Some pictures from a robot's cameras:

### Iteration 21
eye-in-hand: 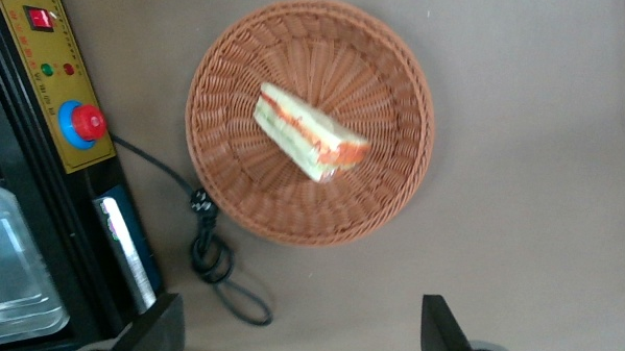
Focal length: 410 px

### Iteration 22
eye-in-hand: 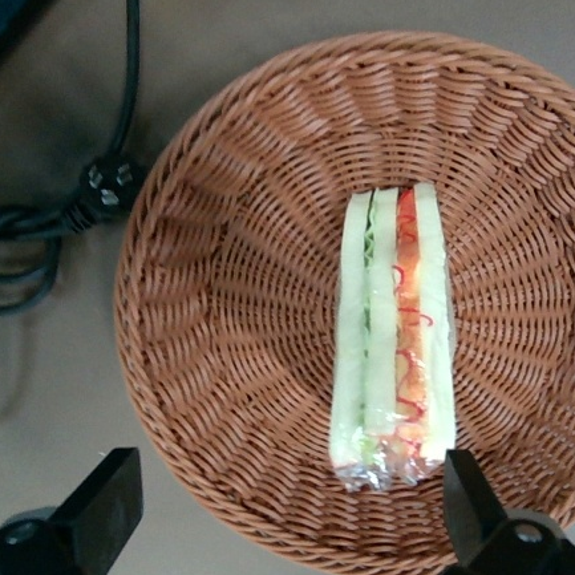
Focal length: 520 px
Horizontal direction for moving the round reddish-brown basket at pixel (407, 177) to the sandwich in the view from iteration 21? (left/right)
left
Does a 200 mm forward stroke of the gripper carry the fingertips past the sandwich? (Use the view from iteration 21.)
No.
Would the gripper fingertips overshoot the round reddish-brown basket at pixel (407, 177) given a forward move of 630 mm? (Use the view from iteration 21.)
Yes.
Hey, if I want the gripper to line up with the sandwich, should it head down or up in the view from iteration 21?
up
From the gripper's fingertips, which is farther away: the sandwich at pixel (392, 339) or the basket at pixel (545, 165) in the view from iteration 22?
basket
